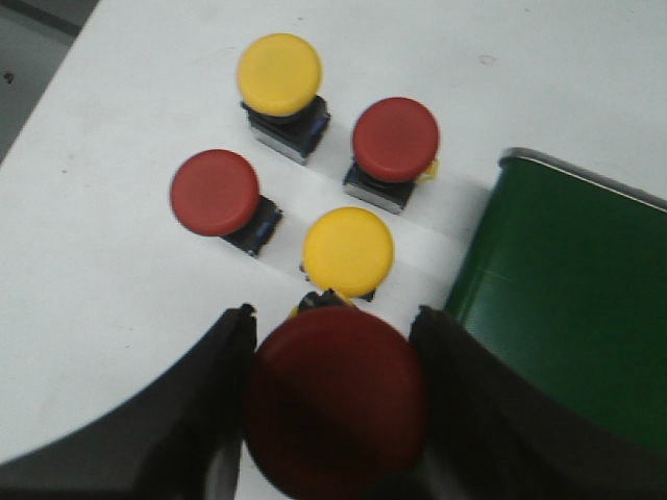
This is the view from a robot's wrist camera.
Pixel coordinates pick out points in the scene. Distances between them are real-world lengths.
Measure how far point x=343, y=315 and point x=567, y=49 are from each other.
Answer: 27.8cm.
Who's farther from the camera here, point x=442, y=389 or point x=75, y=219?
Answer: Point x=75, y=219.
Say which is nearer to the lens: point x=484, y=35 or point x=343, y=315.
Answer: Point x=343, y=315.
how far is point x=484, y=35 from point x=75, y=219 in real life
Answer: 26.4cm.
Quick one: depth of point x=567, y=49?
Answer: 31.1cm.
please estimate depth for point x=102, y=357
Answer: 28.1cm.
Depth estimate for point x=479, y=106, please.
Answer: 30.4cm.
